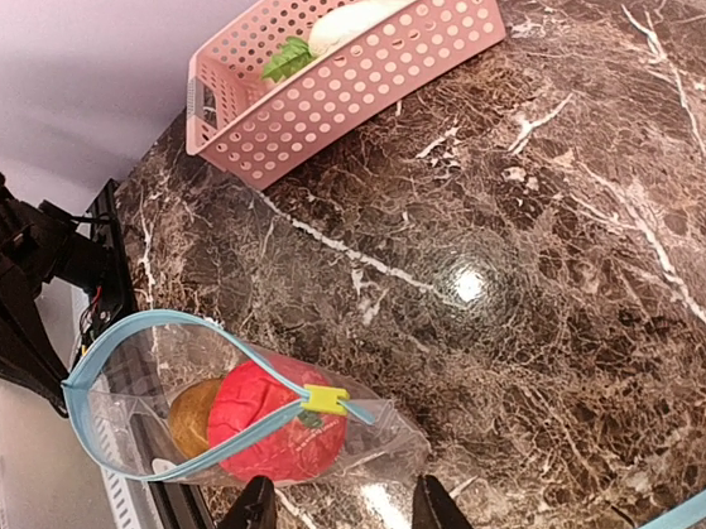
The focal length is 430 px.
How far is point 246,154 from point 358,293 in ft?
0.52

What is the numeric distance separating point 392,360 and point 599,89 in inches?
9.57

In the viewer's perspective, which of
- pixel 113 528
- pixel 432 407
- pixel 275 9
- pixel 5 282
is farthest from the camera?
pixel 275 9

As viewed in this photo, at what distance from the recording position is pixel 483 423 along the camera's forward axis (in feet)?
0.72

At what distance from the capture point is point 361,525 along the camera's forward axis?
0.740 feet

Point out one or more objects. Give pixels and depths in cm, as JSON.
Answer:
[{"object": "yellow zipper slider", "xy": [325, 399], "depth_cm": 15.9}, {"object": "pink basket", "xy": [368, 80], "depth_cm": 32.6}]

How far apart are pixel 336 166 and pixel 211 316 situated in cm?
16.9

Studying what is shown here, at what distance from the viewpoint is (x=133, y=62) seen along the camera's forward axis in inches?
21.15

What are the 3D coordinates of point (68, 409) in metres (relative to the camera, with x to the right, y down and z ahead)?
(-0.139, 0.071, 0.172)

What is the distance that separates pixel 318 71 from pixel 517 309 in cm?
22.1

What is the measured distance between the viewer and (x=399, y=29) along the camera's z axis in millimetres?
294

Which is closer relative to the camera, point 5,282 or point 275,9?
point 5,282

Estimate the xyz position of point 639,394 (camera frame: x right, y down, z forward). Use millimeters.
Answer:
(148, 66, 183)

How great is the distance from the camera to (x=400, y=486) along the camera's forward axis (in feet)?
0.74

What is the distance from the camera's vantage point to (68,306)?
537 mm

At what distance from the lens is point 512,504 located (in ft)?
0.63

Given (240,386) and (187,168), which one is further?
(187,168)

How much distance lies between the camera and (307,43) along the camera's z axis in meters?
0.43
